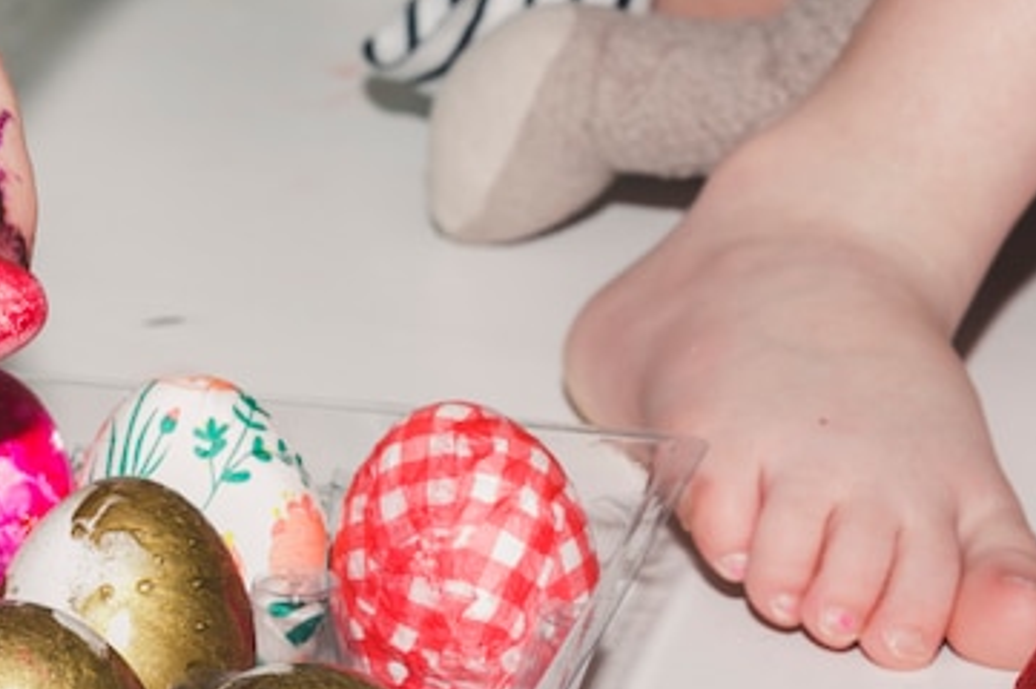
what is distance of the easter egg at (457, 561) to the camera
Round it. Spell it out.
Answer: Twenty-seven inches.
How long would a straight line from the easter egg at (457, 561) to the white egg with green leaf print at (219, 469) be? Round it. Spell it out.
Answer: Two inches.
